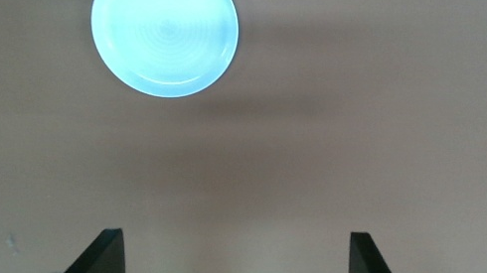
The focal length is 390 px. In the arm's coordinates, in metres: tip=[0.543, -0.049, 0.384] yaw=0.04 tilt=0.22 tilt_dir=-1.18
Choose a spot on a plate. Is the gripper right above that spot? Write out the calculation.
Plate: pixel (165, 28)
Where the gripper would land: (233, 57)
Gap right in the image: about -0.089 m
Gap up in the image: about 0.043 m
Image right, in the arm's axes = (cos(yaw), sin(yaw)) = (cos(0.04), sin(0.04)) = (0.999, 0.040)
Image up, in the arm's axes = (-sin(yaw), cos(yaw)) = (-0.040, 0.999)
Move = gap right * image right + gap up * image up = -0.089 * (0.999, 0.040) + 0.043 * (-0.040, 0.999) = (-0.091, 0.039) m
New position = tip + move = (0.543, -0.049) + (-0.091, 0.039) = (0.452, -0.010) m
Length of the move = sqrt((-0.091)^2 + 0.039^2) = 0.099 m
Lined up (within 0.02 m)? 0.099 >= 0.02, so no
